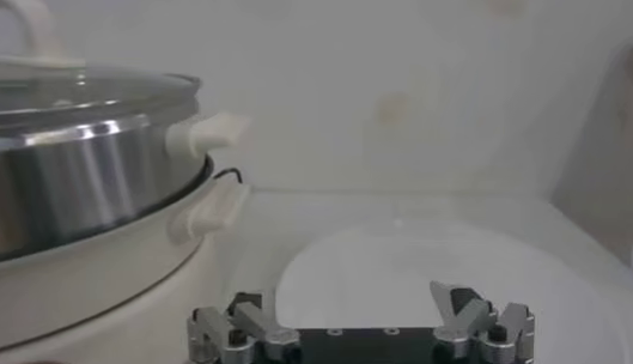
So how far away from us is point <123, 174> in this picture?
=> ~24.8 centimetres
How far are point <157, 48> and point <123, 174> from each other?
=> ~47.6 centimetres
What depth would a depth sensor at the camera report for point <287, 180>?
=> ~69.5 centimetres
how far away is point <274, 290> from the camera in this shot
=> ~43.2 centimetres
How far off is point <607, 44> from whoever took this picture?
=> ~58.4 centimetres
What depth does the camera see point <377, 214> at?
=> ~60.5 centimetres
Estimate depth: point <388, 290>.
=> ~42.0 centimetres
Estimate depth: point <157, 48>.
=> ~65.3 centimetres
